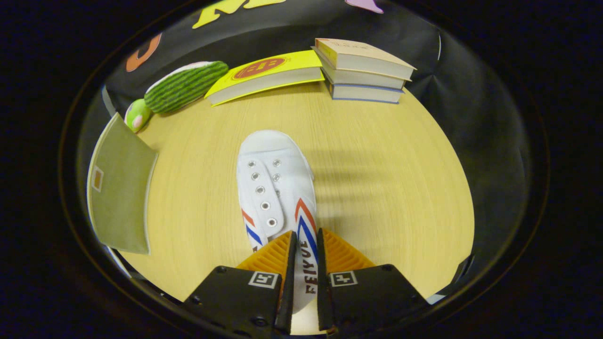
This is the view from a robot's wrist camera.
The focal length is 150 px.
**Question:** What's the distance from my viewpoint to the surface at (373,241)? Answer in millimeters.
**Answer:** 155

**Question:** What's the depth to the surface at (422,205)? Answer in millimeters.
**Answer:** 170

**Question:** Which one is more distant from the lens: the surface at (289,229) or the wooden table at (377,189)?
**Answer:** wooden table at (377,189)

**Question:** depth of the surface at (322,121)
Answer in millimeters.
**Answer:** 246

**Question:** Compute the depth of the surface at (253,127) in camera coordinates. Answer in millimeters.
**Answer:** 247

